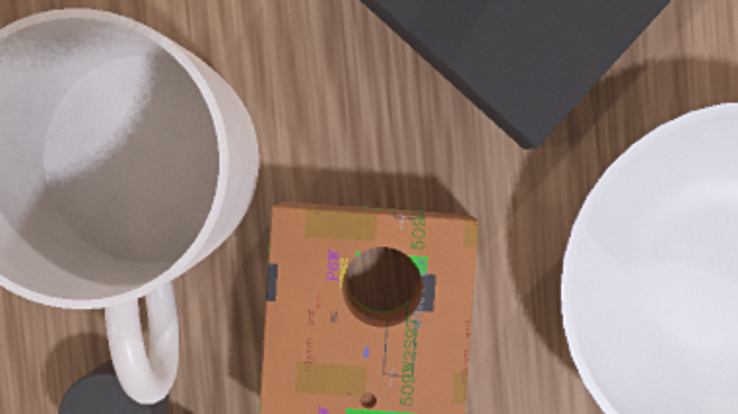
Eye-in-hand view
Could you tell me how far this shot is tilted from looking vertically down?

Approx. 4 deg

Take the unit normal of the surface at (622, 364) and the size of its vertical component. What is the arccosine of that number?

Approx. 41 deg

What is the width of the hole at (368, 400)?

Approx. 0.2 inches

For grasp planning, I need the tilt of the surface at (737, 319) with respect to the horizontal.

Approx. 0 deg

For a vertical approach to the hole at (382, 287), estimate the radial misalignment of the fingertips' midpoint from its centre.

Approx. 0.3 inches

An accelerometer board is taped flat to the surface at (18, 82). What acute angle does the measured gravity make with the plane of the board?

Approx. 1 deg

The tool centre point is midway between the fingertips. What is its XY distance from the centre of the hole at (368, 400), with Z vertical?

Approx. 1.2 inches

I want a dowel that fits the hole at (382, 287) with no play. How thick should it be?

Approx. 1.1 inches

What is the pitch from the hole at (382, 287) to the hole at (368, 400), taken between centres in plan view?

Approx. 1.5 inches

